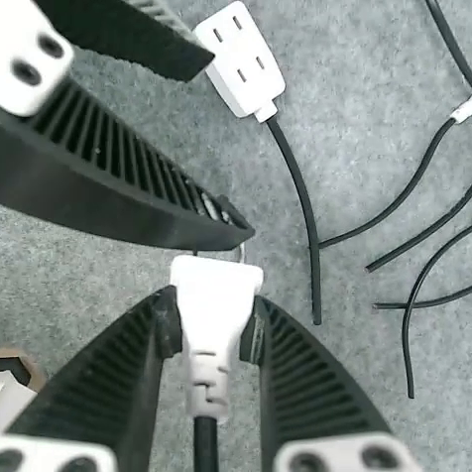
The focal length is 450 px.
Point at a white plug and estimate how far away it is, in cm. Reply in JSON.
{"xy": [244, 72], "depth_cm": 22.6}
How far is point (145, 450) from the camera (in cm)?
9.1
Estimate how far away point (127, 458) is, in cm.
7.8
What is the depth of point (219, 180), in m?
0.25
